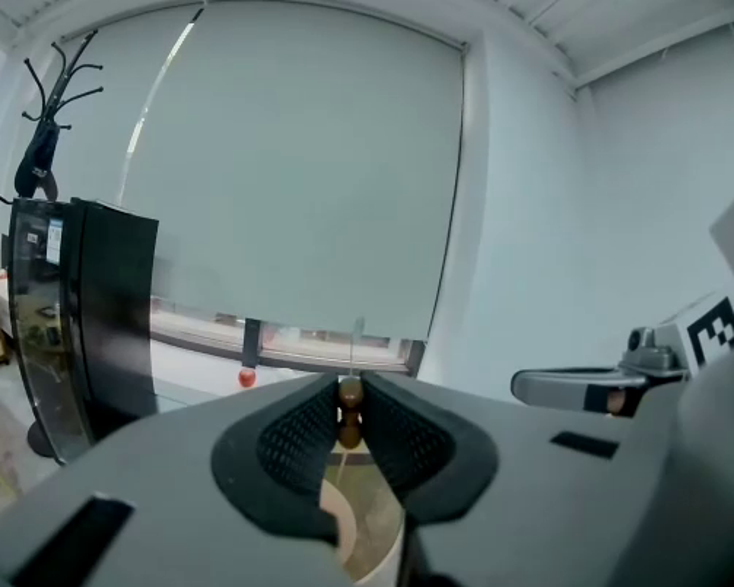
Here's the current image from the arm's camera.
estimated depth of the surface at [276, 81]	0.727 m
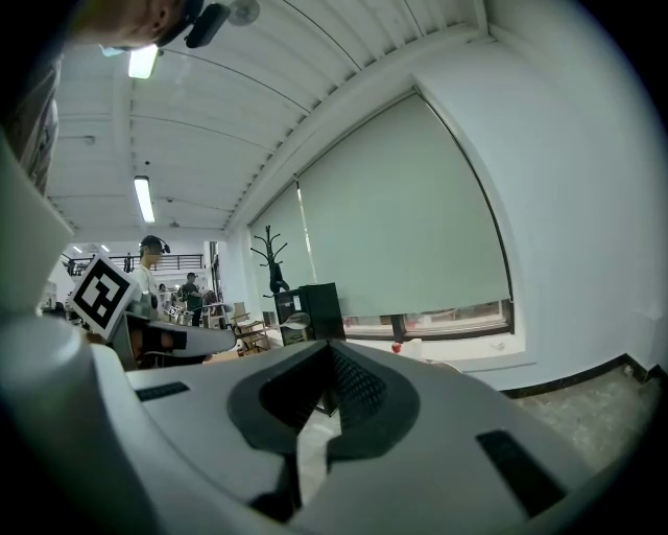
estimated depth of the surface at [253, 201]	2.419 m
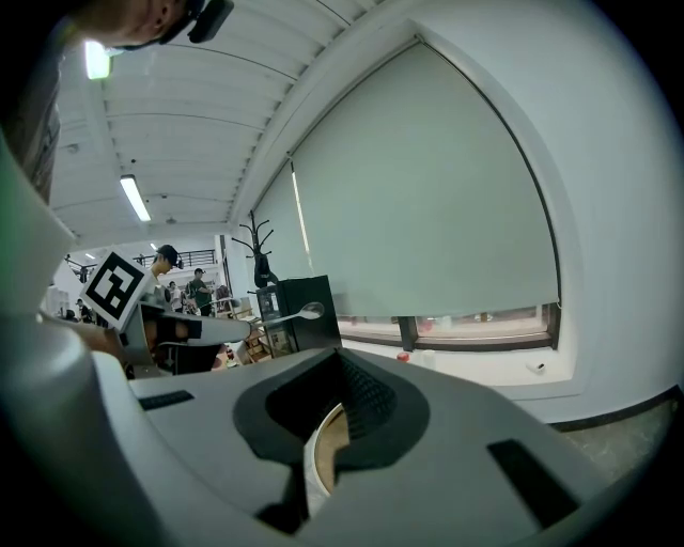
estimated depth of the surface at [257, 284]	1.218 m
